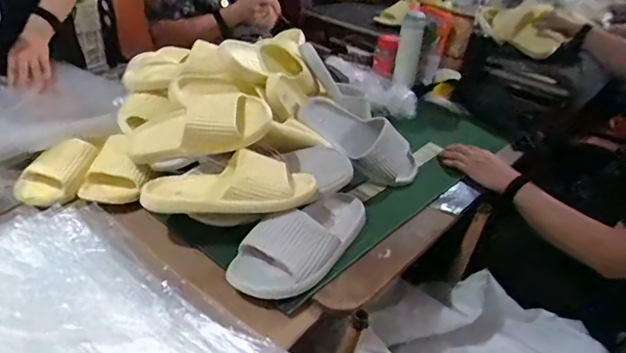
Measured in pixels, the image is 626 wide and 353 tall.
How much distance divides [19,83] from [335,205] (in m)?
0.811

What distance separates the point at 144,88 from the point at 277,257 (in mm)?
485

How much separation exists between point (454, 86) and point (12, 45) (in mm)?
1239

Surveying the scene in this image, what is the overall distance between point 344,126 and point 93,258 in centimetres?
51.9

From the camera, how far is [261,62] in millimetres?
927

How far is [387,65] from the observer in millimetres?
1620

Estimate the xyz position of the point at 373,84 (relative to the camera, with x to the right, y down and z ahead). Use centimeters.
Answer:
(16.5, -25.2, 129.1)

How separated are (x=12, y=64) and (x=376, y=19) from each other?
131.1 cm

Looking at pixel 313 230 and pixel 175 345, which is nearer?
pixel 175 345

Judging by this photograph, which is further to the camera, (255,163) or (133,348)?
(255,163)

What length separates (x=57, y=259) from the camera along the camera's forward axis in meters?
0.600

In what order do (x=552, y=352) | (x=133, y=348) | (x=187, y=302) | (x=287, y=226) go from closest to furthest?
(x=133, y=348), (x=187, y=302), (x=287, y=226), (x=552, y=352)

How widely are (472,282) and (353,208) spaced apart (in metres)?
0.338

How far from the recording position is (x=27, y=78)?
3.568 ft

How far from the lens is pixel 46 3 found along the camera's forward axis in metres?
1.230

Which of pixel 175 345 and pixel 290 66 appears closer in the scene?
pixel 175 345

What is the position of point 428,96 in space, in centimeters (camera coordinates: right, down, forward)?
(37.5, -26.0, 153.0)

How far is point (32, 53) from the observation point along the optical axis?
3.623 ft

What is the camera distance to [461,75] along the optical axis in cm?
149.5

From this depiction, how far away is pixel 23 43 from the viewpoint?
1.124 meters

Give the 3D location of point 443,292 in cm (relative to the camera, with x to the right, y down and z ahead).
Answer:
(27.2, 24.0, 97.9)

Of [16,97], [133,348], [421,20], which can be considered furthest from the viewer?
[421,20]

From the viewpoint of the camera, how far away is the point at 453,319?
914mm
